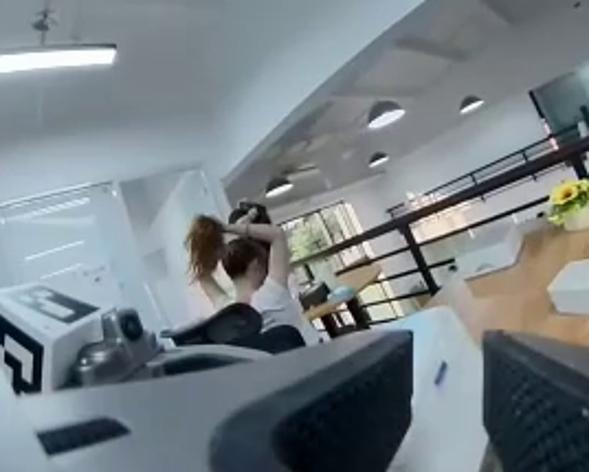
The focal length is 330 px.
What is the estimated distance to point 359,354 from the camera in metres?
0.091

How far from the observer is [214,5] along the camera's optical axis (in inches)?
115.74

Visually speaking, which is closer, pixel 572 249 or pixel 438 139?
pixel 572 249

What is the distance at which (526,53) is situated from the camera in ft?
14.612

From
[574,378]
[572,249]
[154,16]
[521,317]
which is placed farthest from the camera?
[154,16]

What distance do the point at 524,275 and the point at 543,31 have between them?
20.557 feet

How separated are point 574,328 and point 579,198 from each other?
1.854ft

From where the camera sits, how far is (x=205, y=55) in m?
3.513

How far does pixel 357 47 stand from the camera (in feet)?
6.600

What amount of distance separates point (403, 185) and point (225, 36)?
5.026 metres

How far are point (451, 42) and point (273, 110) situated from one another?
386.1 centimetres

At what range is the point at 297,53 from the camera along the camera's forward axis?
2.507 m

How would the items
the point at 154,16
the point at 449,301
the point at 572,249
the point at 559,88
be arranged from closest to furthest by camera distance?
1. the point at 572,249
2. the point at 449,301
3. the point at 154,16
4. the point at 559,88

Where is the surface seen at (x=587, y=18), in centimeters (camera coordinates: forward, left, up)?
(340.1, -486.4, 384.9)

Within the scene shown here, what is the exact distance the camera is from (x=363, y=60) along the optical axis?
212.0 cm

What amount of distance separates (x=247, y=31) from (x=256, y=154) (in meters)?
1.200

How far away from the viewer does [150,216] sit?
3.634 meters

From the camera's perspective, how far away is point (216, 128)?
3.847 m

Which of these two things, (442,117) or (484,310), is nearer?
(484,310)

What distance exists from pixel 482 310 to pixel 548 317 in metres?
0.227

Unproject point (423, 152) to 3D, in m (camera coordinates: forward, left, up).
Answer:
(6.811, -2.753, 1.827)

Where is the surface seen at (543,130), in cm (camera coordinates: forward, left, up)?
(489.5, -468.7, 196.8)
